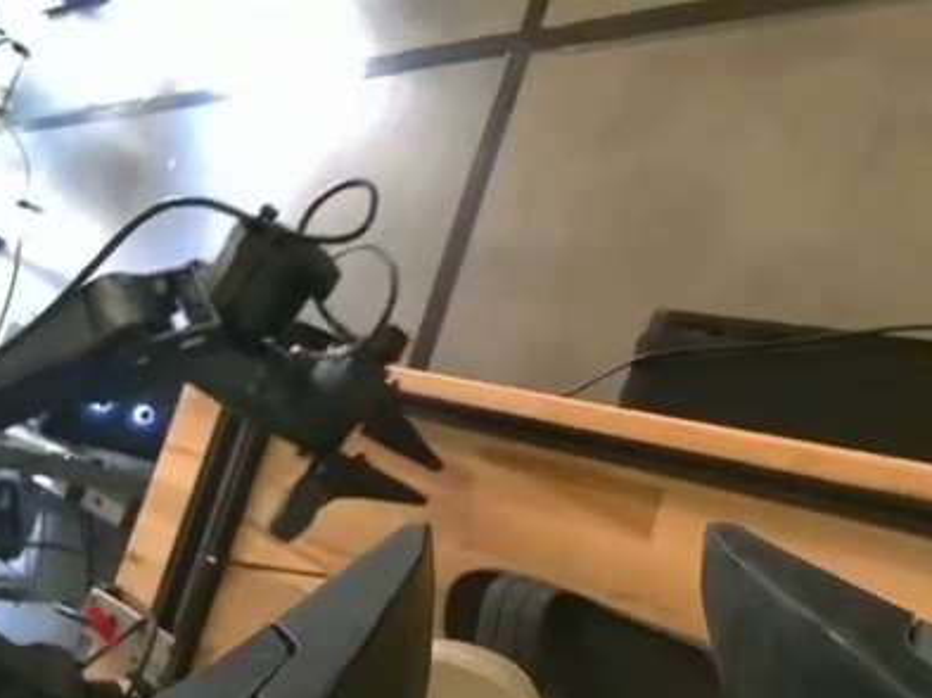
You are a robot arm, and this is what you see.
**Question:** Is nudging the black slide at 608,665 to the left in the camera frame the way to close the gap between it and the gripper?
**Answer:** Yes.

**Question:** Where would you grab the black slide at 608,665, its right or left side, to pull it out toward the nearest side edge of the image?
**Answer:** Right.

